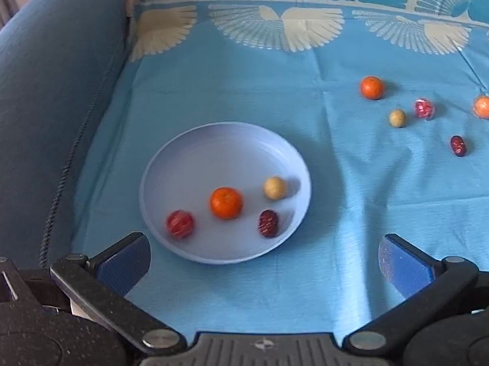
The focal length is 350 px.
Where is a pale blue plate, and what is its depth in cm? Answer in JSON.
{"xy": [233, 154], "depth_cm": 45.3}
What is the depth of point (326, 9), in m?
0.690
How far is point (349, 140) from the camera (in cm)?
48.4
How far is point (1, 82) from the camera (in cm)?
32.9
